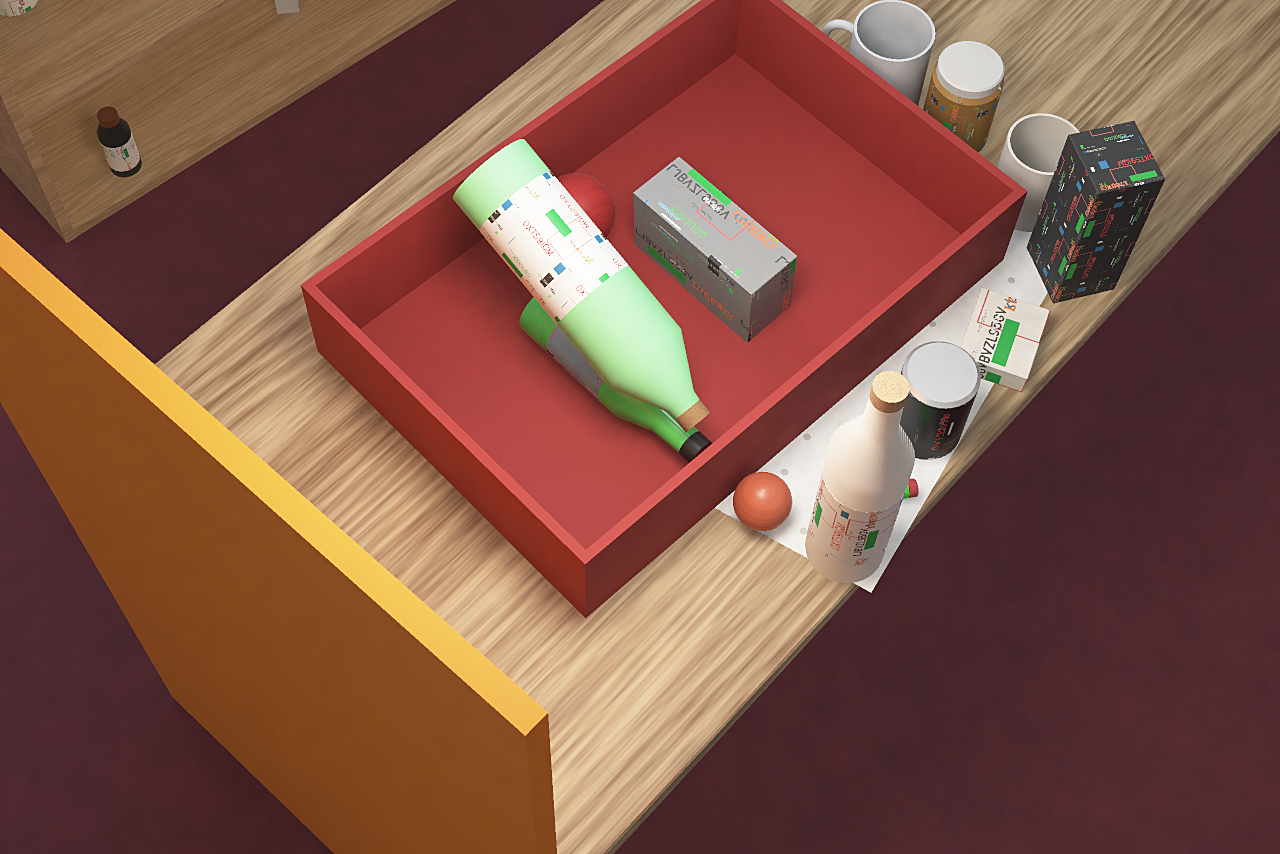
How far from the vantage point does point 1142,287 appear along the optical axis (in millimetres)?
2653

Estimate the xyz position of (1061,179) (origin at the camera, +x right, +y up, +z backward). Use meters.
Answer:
(0.417, 0.245, -1.737)

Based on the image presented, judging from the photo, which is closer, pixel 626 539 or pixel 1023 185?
pixel 626 539

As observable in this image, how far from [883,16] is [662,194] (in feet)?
1.15

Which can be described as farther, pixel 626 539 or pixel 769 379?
pixel 769 379

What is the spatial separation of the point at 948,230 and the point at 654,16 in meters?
0.43

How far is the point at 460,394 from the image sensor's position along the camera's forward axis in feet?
5.76

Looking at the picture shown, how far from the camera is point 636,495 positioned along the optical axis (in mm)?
1704

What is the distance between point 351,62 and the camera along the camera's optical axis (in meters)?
2.83

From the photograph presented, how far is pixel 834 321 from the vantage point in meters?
1.81

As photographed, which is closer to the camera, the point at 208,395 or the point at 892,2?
the point at 208,395

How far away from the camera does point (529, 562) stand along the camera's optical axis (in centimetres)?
166.9

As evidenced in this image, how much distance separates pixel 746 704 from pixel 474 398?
411 millimetres

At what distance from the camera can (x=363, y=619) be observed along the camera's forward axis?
115.6 cm

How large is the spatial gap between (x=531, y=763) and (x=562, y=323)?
2.030ft

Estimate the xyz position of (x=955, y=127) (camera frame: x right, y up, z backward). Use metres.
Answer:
(0.335, 0.318, -1.866)

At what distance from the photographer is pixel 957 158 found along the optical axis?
178.7 cm
